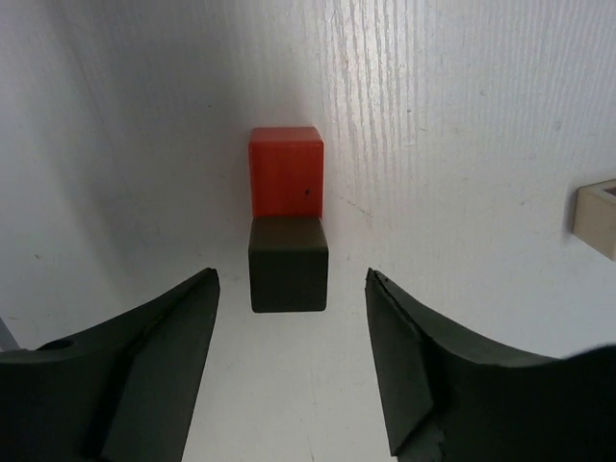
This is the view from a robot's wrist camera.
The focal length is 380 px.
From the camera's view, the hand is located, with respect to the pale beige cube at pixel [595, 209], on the left.
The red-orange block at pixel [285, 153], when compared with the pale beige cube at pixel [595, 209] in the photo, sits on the left.
